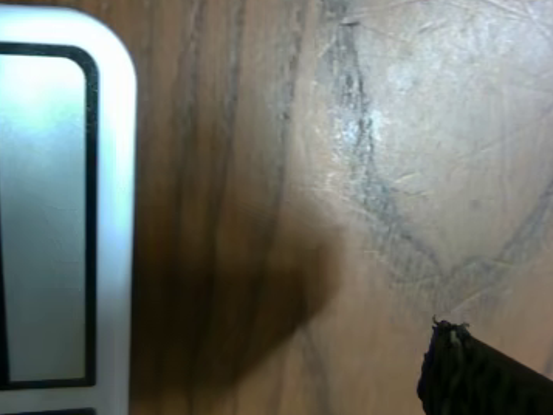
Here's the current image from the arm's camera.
The estimated depth of the surface at 487,87 from the camera is 4.6 in.
The range from the camera to the surface at 155,332 is 4.6 in.
Subtracting the depth of the surface at 116,106 from that of the surface at 349,236 gives 1.5 in.
The distance of the surface at 116,106 from the surface at 487,87 is about 3.2 in.
